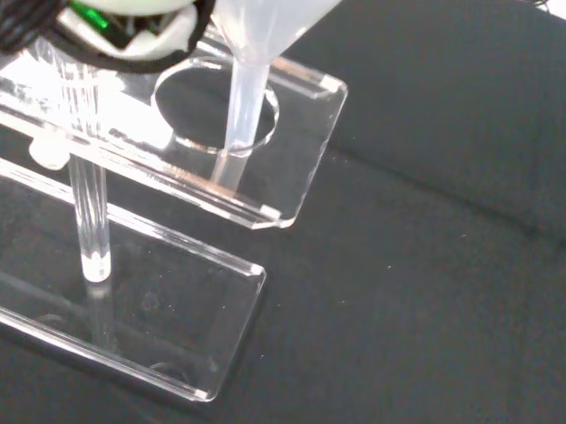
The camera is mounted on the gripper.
<question>So how far away from us is the stem at (242, 95) in this picture?</question>
<answer>Approximately 18.8 cm.</answer>
<question>Could you estimate how far the spot at (66, 380) is from the camera?</question>
<answer>Roughly 31.6 cm.</answer>
<question>distance camera the spot at (63, 335)</question>
<answer>Its depth is about 32.8 cm.</answer>
<question>the depth at the spot at (233, 176)?</question>
<answer>Somewhere near 18.7 cm.</answer>
<question>How distant is the stem at (242, 95) from the spot at (66, 380)?</question>
<answer>Around 21.6 cm.</answer>
<question>Can you measure the spot at (233, 176) to the spot at (555, 197)?</question>
<answer>39.6 cm or so.</answer>
<question>the depth at the spot at (495, 349)?</question>
<answer>Maybe 39.2 cm.</answer>
<question>Guess how far the spot at (555, 197) is from the lens.</question>
<answer>The spot at (555, 197) sits about 49.0 cm away.</answer>
